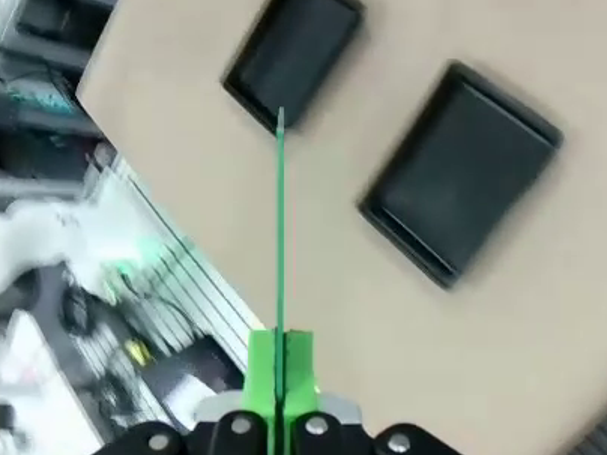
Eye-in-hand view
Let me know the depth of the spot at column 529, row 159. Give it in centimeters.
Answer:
Looks like 49.3 centimeters.
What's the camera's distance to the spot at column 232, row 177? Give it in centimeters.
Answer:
Estimated at 71.6 centimeters.
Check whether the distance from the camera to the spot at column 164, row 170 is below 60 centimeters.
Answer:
no
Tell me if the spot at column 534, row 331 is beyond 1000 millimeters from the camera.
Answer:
no
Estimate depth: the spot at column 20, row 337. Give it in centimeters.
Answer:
128.2 centimeters from the camera.
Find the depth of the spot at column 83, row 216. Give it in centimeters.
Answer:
Its depth is about 94.2 centimeters.
